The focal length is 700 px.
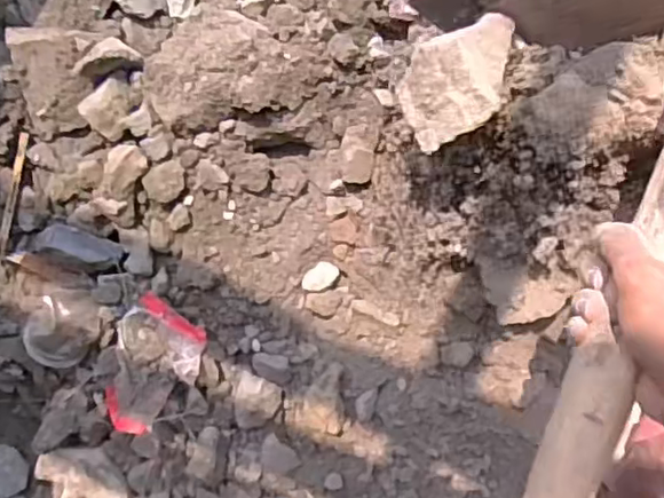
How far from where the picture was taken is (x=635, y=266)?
37.8cm

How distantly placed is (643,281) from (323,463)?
1.709 ft

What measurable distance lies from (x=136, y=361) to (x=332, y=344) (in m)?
0.213

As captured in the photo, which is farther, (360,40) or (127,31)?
(127,31)

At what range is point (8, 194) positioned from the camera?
0.782 metres

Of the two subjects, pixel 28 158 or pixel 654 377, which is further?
pixel 28 158

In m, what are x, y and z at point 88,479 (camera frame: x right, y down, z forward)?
(-0.269, 0.254, 0.778)

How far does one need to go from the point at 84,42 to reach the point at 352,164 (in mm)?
304

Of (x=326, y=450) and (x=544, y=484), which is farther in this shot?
(x=326, y=450)

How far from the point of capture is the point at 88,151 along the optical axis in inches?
30.70

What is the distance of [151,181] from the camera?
0.721 meters

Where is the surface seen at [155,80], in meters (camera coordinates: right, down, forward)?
(-0.180, -0.171, 0.705)

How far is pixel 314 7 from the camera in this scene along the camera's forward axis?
26.41 inches

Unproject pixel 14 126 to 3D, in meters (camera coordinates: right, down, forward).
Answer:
(-0.352, -0.136, 0.769)

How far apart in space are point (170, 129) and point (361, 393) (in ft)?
1.141

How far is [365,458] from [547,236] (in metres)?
0.348

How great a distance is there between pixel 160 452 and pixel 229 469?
0.263 ft

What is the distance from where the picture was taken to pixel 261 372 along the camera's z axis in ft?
2.535

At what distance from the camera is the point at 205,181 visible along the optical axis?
72.7 centimetres

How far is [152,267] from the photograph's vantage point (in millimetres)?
750

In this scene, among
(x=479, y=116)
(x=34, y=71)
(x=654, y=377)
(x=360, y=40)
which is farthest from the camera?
(x=34, y=71)

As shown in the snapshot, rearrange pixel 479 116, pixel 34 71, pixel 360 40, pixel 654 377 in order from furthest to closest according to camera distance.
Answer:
pixel 34 71 → pixel 360 40 → pixel 479 116 → pixel 654 377

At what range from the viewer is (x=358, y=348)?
774mm
